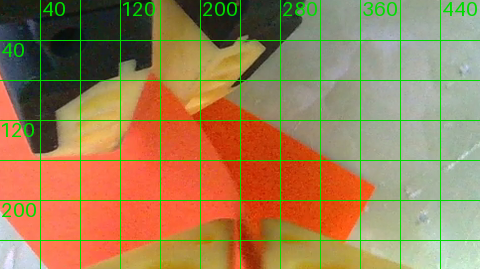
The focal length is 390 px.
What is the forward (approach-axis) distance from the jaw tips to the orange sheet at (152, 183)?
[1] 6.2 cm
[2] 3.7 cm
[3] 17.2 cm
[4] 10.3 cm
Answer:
2
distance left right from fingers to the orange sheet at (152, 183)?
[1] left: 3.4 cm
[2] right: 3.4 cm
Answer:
1
